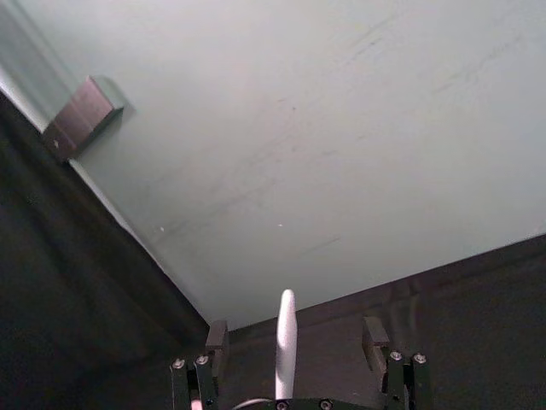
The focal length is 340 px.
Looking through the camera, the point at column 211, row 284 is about 0.96m away.
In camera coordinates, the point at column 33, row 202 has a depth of 0.82m.
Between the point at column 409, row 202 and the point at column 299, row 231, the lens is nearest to the point at column 409, row 202.
